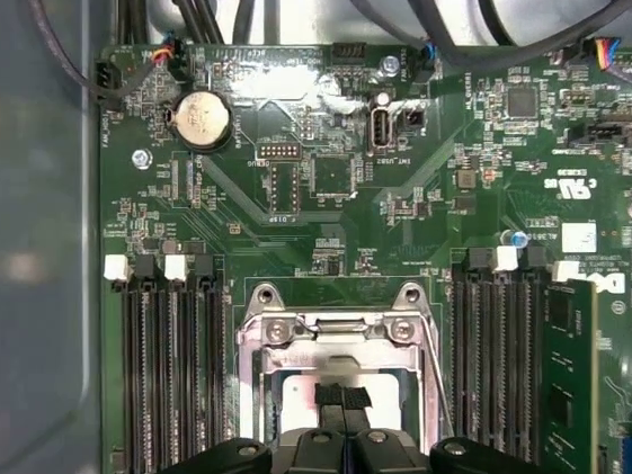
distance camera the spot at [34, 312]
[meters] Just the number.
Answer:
0.133
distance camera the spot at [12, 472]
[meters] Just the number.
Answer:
0.123
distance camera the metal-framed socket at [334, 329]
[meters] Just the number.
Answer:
0.167
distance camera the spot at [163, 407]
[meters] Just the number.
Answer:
0.170
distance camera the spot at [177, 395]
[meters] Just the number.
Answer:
0.170
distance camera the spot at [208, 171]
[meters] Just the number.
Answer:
0.171
